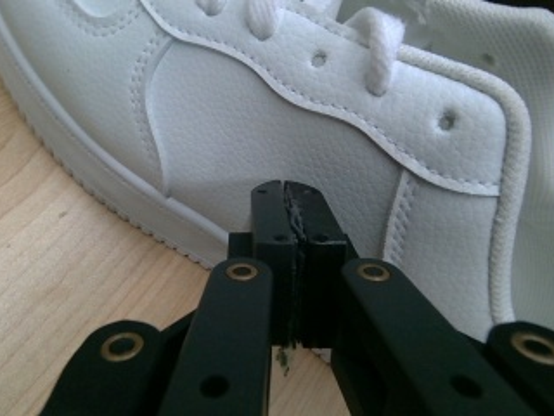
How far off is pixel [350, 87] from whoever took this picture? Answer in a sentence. Seen from the camera, pixel [350, 87] lies at a depth of 10.8 cm.
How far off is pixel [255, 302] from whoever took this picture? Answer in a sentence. Seen from the camera, pixel [255, 302] lies at a depth of 6.5 cm.
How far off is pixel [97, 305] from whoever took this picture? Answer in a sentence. Seen from the camera, pixel [97, 305] lies at a depth of 12.3 cm.
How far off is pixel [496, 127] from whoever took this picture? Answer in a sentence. Seen from the camera, pixel [496, 127] lies at a depth of 9.8 cm.
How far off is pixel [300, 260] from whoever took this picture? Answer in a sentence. Seen from the camera, pixel [300, 260] lies at a depth of 8.4 cm.
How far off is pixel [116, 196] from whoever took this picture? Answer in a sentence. Seen from the camera, pixel [116, 196] lies at a depth of 13.2 cm.
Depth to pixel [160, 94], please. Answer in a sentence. The z-distance from the camera to pixel [160, 94] is 12.3 cm.
